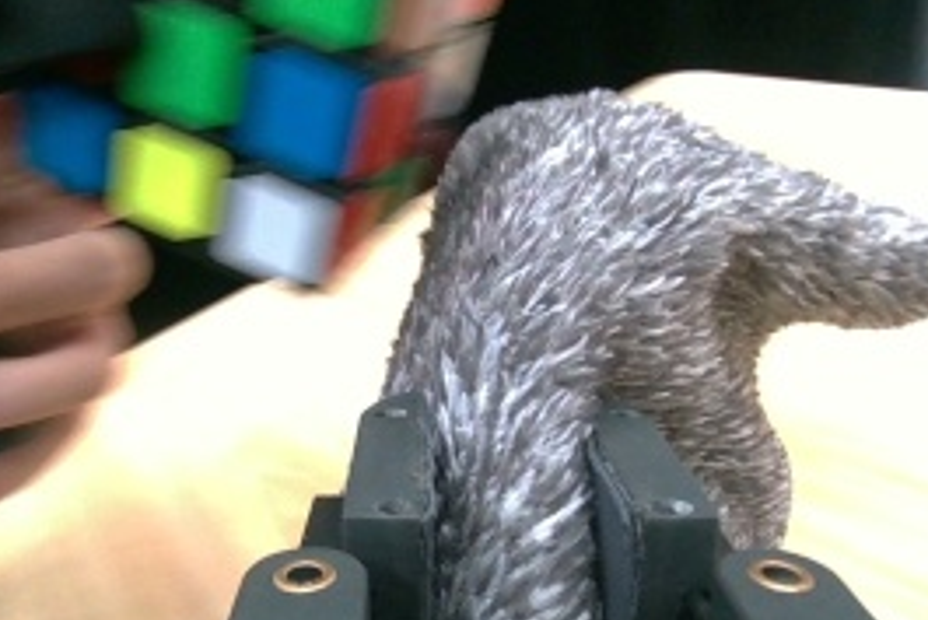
| measured distance the grey fuzzy cloth at (x=590, y=394) to the cube at (x=253, y=110) | 6 centimeters |
